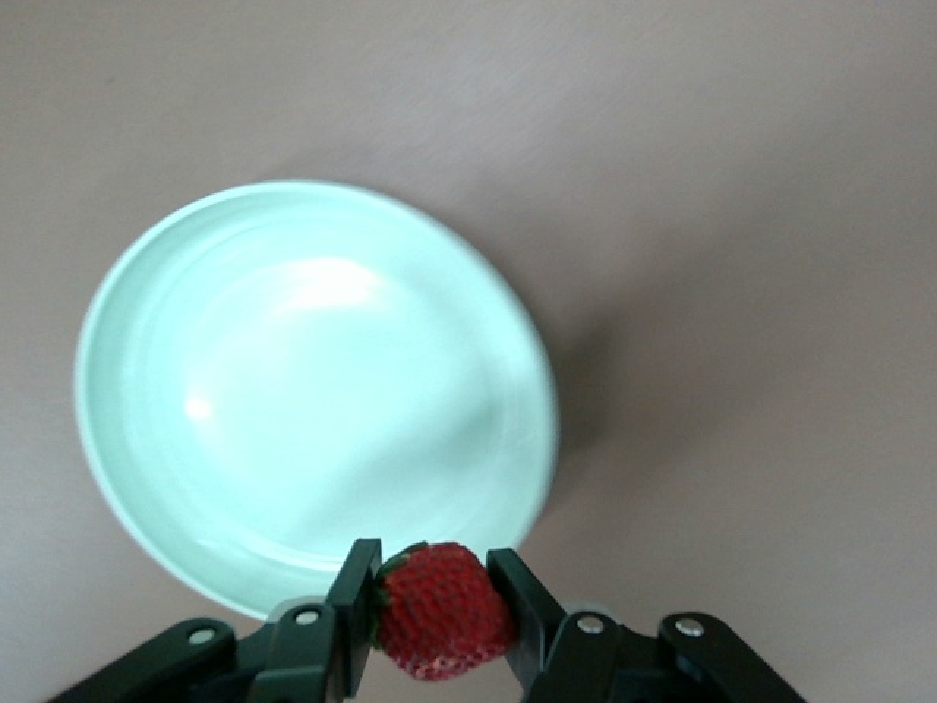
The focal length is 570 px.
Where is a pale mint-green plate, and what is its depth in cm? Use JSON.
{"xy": [311, 374], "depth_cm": 24.6}
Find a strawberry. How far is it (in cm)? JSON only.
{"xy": [441, 618], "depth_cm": 12.9}
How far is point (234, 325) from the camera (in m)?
0.242
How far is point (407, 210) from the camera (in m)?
0.213
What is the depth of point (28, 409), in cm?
26.3
